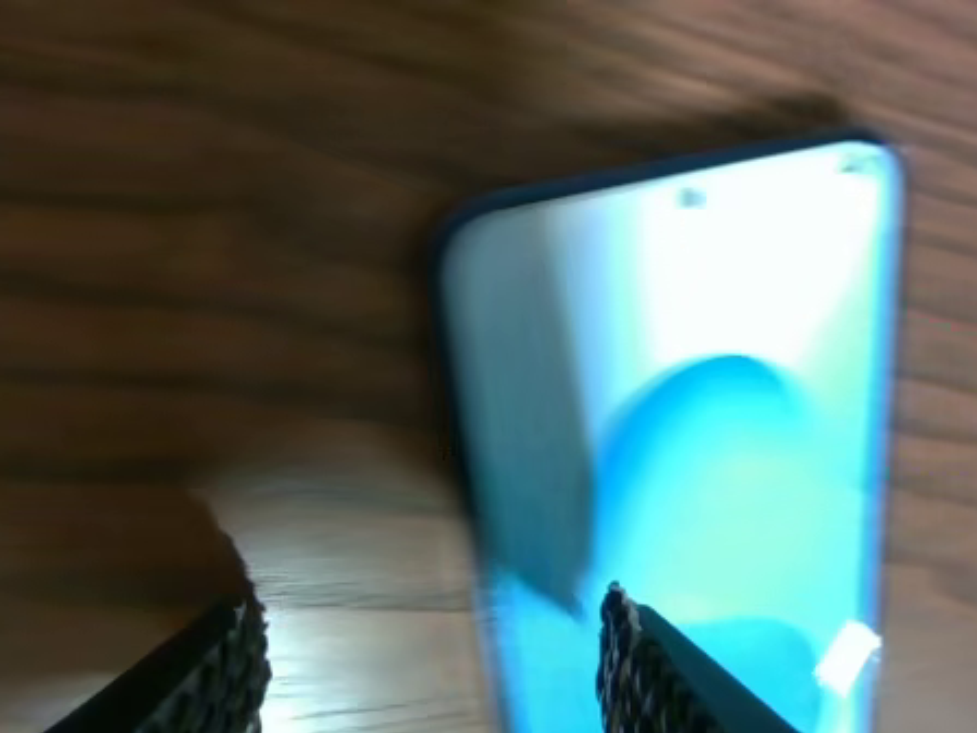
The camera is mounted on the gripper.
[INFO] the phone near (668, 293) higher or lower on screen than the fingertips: Higher.
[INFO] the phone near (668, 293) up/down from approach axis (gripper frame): 4.1 cm up.
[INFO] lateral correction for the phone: Right.
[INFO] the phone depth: 9.9 cm.
